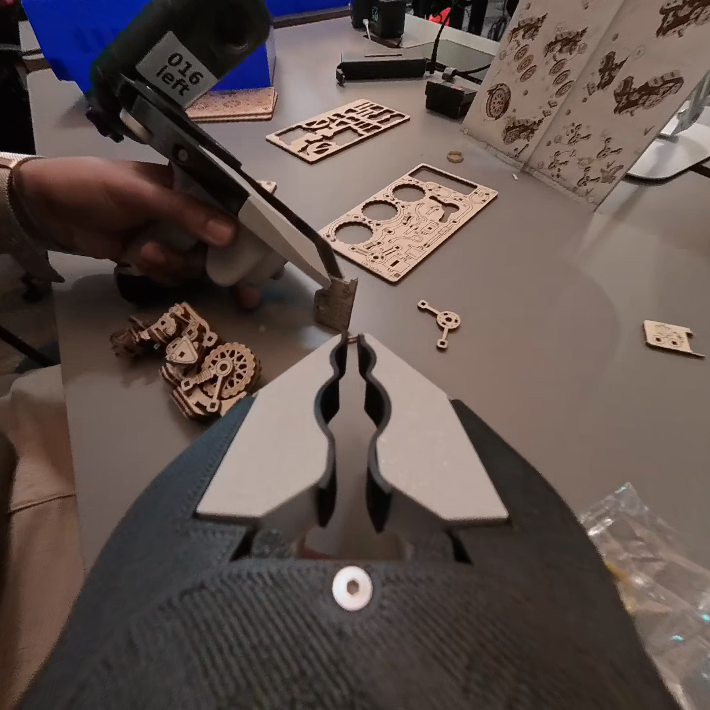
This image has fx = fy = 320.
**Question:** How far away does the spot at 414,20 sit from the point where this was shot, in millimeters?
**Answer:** 717mm

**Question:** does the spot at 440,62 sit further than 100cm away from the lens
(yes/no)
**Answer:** no

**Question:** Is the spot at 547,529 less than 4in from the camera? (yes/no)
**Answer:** yes

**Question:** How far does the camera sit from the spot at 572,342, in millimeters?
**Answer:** 215mm

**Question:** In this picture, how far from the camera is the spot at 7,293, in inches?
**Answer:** 49.5in

